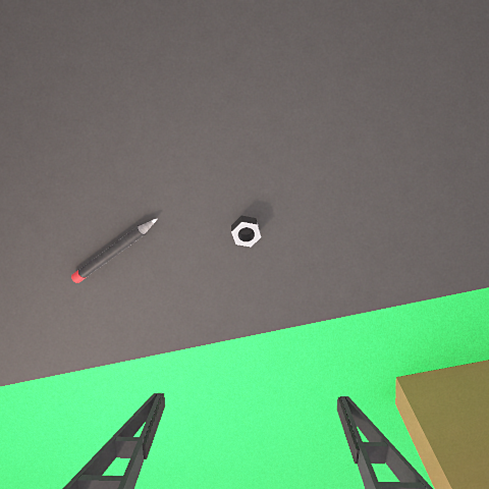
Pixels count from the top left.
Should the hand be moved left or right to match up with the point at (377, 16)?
right

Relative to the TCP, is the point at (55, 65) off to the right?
no

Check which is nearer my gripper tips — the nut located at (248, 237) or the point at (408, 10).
the nut located at (248, 237)

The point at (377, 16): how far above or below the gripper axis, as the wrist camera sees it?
21.3 centimetres up

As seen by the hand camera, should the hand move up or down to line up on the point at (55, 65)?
up

